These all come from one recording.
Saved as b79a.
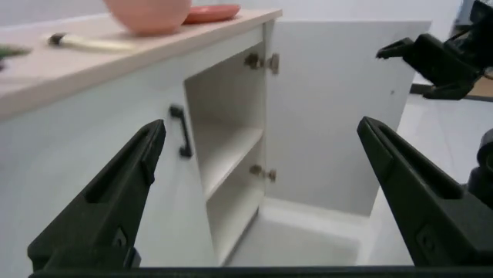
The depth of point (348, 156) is eighty centimetres.
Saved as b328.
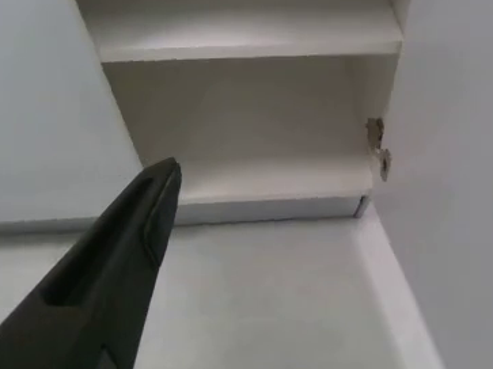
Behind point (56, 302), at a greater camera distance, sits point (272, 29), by forty-four centimetres.
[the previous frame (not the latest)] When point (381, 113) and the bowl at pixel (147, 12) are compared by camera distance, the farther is point (381, 113).
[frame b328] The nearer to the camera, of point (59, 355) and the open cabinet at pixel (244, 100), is point (59, 355).
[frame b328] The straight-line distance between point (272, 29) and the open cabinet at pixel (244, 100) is thirty centimetres.
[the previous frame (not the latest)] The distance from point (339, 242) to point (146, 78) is ninety-two centimetres.
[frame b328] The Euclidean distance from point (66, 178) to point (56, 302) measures sixty-seven centimetres.
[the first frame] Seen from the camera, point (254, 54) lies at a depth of seventy-three centimetres.
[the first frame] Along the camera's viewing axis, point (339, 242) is ninety-six centimetres out.
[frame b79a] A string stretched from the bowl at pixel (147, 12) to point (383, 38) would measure fifty-five centimetres.
